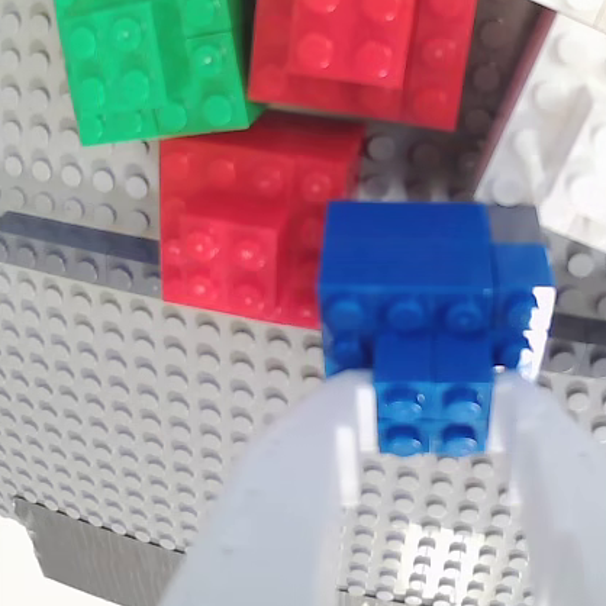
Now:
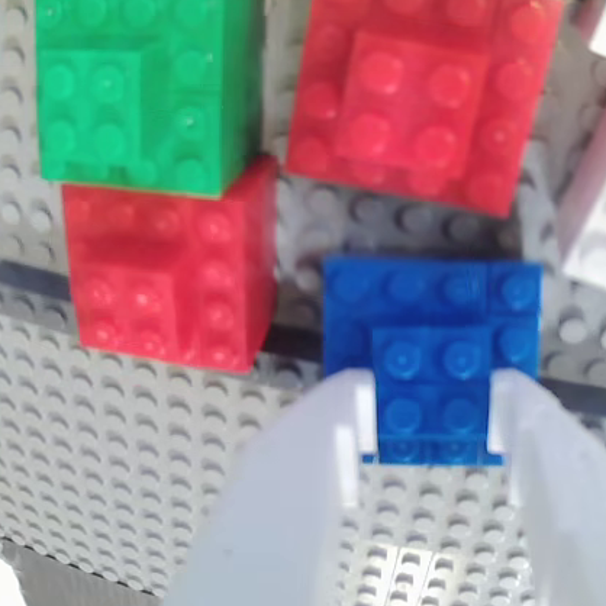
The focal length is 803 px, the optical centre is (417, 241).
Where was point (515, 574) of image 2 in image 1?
[506, 513]
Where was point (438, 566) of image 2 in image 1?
[429, 504]
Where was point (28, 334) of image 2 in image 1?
[33, 284]
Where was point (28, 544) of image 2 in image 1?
[39, 501]
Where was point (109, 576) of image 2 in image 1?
[118, 529]
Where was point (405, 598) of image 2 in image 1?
[400, 540]
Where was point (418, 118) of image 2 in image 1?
[356, 35]
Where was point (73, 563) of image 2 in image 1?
[81, 518]
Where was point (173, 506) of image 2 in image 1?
[172, 450]
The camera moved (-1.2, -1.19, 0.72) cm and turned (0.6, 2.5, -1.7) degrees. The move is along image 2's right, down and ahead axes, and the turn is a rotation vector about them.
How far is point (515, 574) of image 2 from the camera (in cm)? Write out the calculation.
In image 1: (506, 513)
Lens distortion: too large to triangulate
Depth by eye ≈ 17.4 cm
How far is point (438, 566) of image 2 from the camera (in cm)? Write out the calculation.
In image 1: (429, 504)
Lens distortion: too large to triangulate
Depth by eye ≈ 17.4 cm
